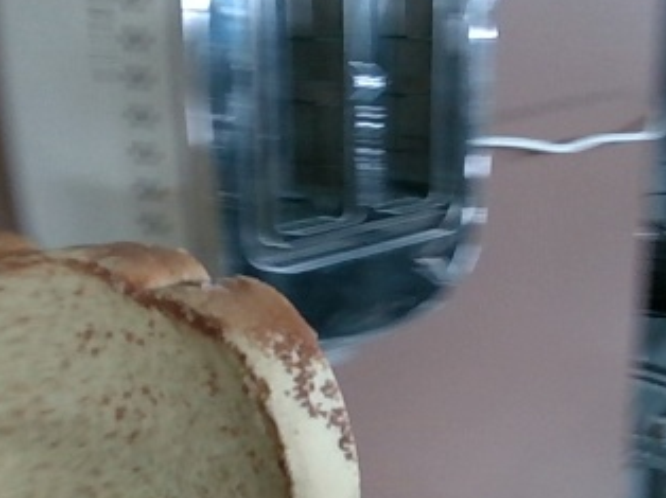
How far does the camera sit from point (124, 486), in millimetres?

173 millimetres

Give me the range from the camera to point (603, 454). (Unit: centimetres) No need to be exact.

91 centimetres

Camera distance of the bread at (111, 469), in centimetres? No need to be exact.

17 centimetres

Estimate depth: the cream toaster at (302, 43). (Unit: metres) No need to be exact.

0.30 metres

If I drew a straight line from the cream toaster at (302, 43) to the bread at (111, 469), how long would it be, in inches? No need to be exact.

7 inches

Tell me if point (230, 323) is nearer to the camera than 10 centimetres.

no

